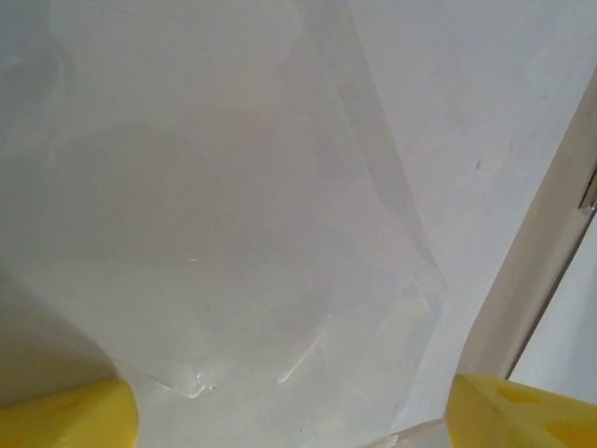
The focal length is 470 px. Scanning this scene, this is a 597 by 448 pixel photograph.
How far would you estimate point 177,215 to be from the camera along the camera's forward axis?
7.8cm

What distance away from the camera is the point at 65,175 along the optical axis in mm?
64

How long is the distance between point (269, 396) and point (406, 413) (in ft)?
0.262

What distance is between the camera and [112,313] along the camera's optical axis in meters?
0.077

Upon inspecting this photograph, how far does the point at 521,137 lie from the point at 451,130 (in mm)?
41

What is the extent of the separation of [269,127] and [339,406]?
0.090m

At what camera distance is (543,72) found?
0.479ft

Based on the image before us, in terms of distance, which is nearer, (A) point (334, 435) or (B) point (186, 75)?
(B) point (186, 75)

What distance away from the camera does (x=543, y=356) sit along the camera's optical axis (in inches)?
10.34

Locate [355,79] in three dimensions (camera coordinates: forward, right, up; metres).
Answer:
(0.095, 0.011, 0.029)

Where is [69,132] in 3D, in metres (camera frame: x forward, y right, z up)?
(0.062, -0.031, 0.012)

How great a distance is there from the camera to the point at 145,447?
0.306 ft

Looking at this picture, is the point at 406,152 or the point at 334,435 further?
the point at 334,435

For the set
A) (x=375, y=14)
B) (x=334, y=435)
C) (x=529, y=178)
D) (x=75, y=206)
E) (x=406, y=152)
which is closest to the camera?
(x=75, y=206)

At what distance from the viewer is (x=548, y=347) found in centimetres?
26.3

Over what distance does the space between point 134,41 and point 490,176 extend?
0.117 metres

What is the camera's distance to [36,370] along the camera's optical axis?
0.072m

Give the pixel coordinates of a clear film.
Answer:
[253, 296]
